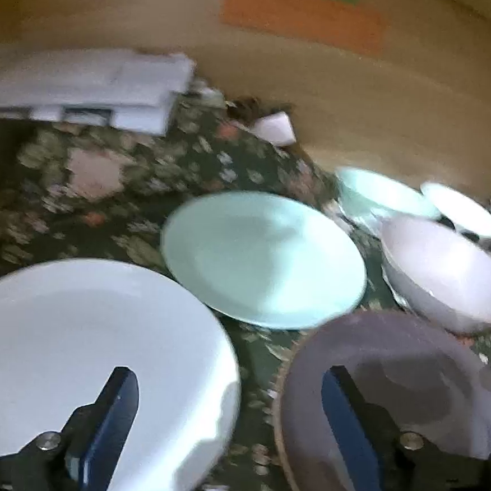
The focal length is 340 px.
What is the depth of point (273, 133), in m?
0.350
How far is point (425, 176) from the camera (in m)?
0.461
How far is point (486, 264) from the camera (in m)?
0.294
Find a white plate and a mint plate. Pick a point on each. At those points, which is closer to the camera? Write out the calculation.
White plate: at (73, 383), depth: about 19.1 cm
Mint plate: at (263, 264), depth: about 30.7 cm
Comparison: 19.1 < 30.7
Closer: white plate
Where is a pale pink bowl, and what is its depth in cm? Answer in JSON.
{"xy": [448, 275], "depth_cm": 32.1}
